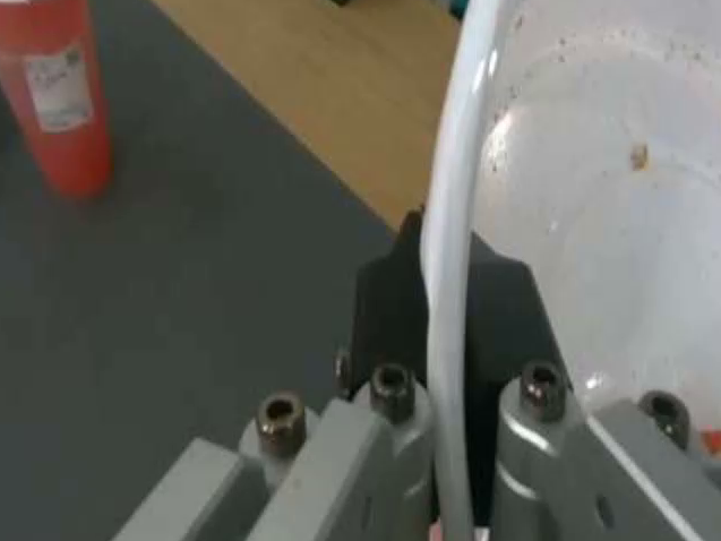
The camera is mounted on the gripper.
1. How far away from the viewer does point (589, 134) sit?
Point (589, 134) is at a depth of 18 cm.
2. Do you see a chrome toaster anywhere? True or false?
False.
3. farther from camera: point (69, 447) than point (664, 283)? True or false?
True.
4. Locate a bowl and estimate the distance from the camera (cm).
(704, 186), 18 cm
